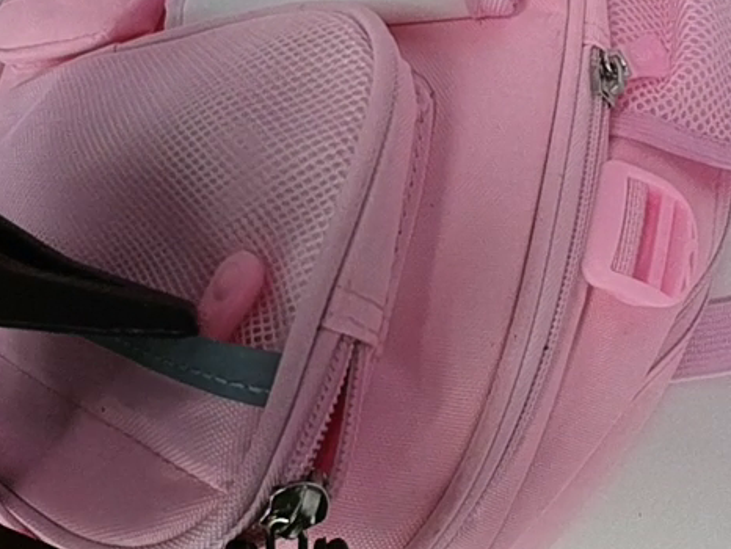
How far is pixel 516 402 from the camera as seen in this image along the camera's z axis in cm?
12.4

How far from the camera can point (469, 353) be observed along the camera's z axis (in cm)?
12.5

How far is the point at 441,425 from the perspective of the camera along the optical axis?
4.85 inches

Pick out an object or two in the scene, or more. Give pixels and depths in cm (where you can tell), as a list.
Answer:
- grey strip (225,369): 10.2 cm
- mesh pocket (203,146)
- pink buckle (642,242): 13.3 cm

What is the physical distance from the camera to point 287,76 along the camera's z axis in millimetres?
118

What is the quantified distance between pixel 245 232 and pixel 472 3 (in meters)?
0.086

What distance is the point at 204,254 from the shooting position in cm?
11.5

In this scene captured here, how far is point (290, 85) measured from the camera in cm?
11.7

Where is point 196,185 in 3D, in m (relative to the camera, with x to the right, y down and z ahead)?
(-0.039, -0.021, 0.120)

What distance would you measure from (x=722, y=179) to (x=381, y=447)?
140 millimetres

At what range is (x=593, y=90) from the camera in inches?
5.09

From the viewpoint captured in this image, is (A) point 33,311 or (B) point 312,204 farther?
(B) point 312,204

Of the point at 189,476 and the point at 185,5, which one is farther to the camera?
the point at 185,5

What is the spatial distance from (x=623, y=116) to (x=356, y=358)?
0.104 meters

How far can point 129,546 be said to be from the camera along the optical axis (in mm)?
98

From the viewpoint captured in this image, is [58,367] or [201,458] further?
[58,367]

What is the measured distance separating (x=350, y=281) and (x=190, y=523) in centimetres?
5.8

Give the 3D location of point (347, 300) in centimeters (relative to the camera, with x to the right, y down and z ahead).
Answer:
(-0.3, 0.5, 10.1)
